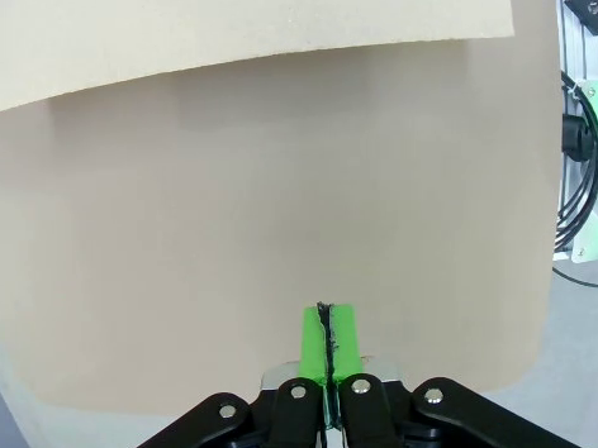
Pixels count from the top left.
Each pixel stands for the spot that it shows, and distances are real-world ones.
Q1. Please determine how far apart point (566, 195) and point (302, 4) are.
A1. 43.0 cm.

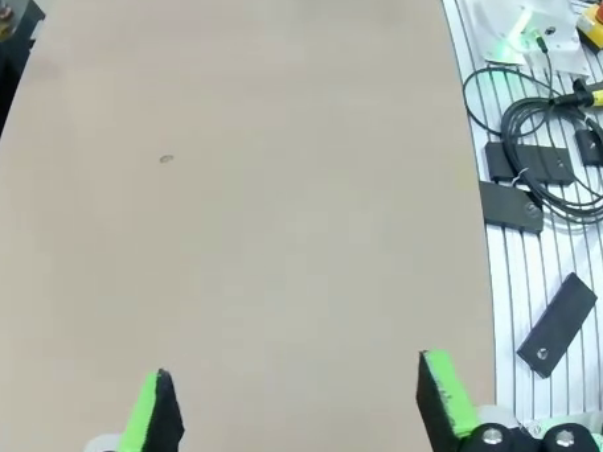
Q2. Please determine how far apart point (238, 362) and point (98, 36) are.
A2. 48.8 cm.

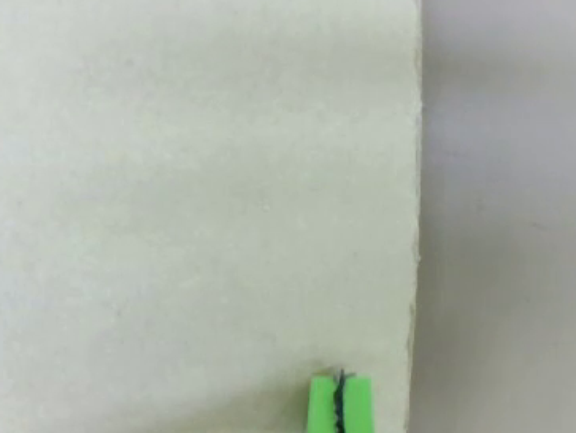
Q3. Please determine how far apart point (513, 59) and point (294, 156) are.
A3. 10.1 cm.

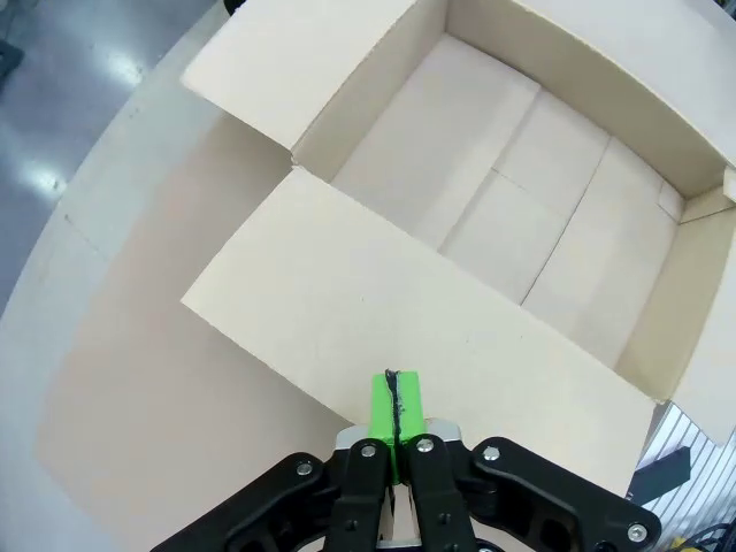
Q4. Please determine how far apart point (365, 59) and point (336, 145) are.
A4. 8.3 cm.

